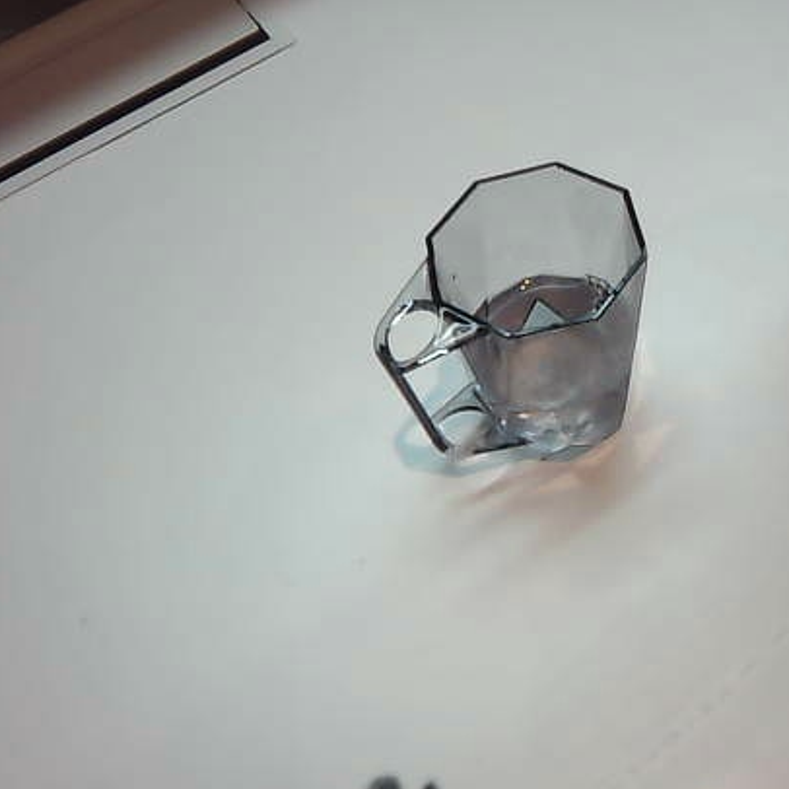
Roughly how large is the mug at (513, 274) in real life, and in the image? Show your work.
Actual size ≈ 12.1 cm
Edges: (489, 450), (529, 167)
Apparent size = √((529 − 489)² + (450 − 167)²) = 286 px
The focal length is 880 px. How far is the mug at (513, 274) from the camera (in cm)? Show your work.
Depth = focal length × actual size / apparent size = 880 × 12.1 / 286 = 37.2 cm
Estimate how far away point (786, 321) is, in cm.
40.7
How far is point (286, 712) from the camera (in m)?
0.357
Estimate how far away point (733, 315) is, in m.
0.413
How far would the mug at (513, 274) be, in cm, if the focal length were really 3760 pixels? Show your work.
Depth = focal length × actual size / apparent size = 3760 × 12.1 / 286 = 159.1 cm
